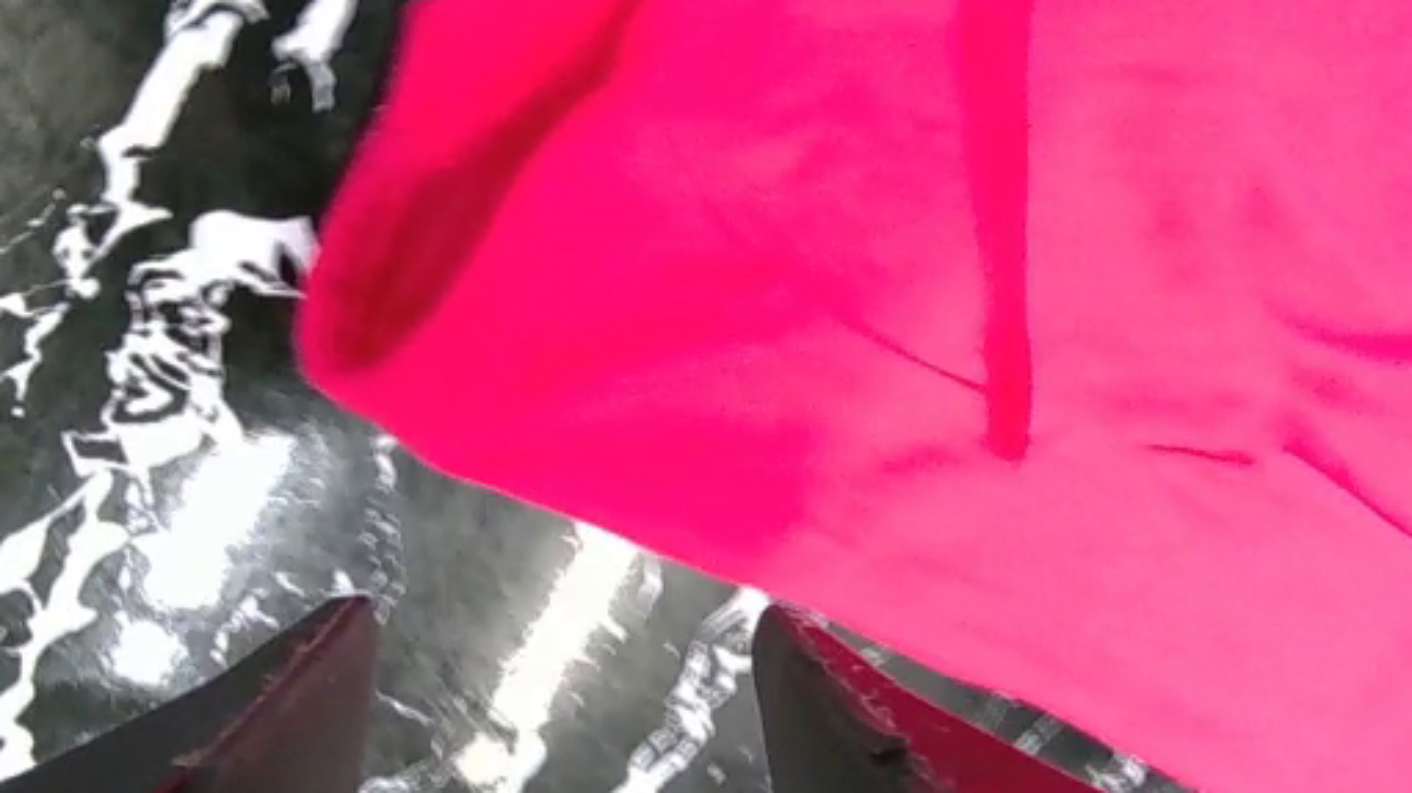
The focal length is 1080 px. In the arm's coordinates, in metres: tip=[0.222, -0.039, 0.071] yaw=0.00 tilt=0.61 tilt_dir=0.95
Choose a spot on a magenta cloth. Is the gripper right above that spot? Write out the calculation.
Magenta cloth: at (921, 227)
Spot straight below the gripper: (445, 476)
Offset right in the picture ≈ 0.100 m
Offset up in the picture ≈ 0.042 m
Picture right, in the arm's axes = (cos(yaw), sin(yaw)) = (cos(0.00), sin(0.00)) = (1.000, 0.000)
Picture up, in the arm's axes = (-sin(yaw), cos(yaw)) = (0.000, 1.000)
Move = offset right * picture right + offset up * picture up = 0.100 * (1.000, 0.000) + 0.042 * (0.000, 1.000) = (0.100, 0.042) m
Goal = tip + move = (0.222, -0.039) + (0.100, 0.042) = (0.322, 0.003) m
Distance to move = sqrt(0.100^2 + 0.042^2) = 0.108 m
Lined up (within 0.02 m)? 0.108 >= 0.02, so no
